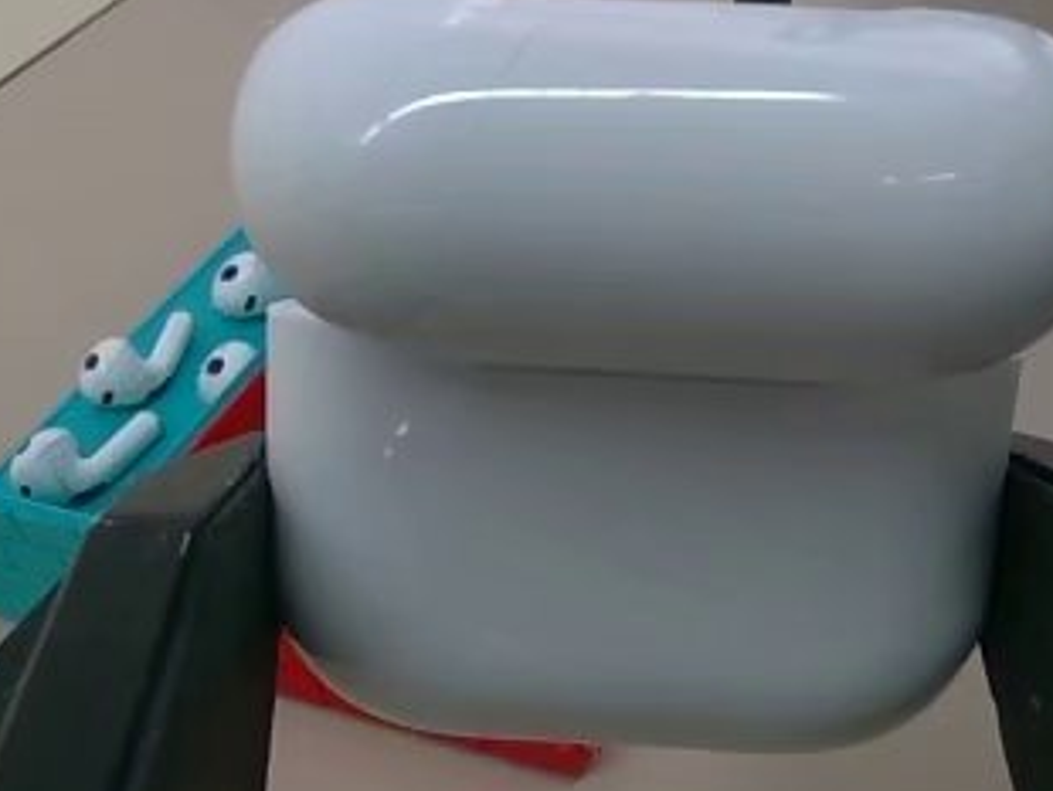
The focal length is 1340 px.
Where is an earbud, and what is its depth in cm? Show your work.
Location: (120, 378)
Opposite edges: (78, 389), (189, 345)
Size in the image = √((189 - 78)² + (389 - 345)²) = 119 px
Real size ≈ 2.5 cm
Distance from the camera = focal length × real size / size in the image = 1340 × 2.5 / 119 = 28.2 cm
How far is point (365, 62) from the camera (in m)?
0.074
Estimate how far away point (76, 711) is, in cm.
6.6
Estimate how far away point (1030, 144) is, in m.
0.070
